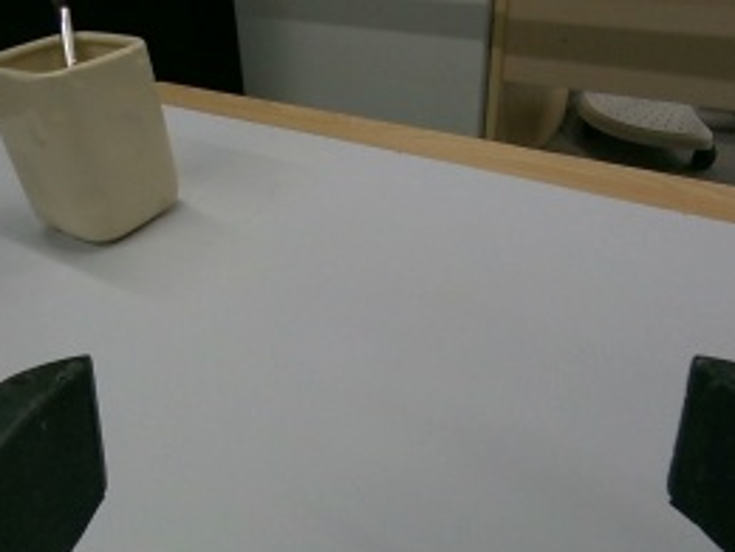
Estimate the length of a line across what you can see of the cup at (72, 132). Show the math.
Physical span ≈ 9.7 cm
Edges: (12, 158), (160, 95)
Apparent span = sqrt((160 - 12)^2 + (158 - 95)^2) = 161 px
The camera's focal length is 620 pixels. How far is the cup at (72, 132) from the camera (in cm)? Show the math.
Distance = focal length * physical span / apparent span = 620 * 9.7 / 161 = 37.4 cm
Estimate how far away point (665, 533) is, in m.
0.21
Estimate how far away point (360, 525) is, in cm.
22.1
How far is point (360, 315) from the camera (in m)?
0.32
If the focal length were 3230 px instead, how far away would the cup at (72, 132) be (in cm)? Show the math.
Distance = focal length * physical span / apparent span = 3230 * 9.7 / 161 = 194.6 cm
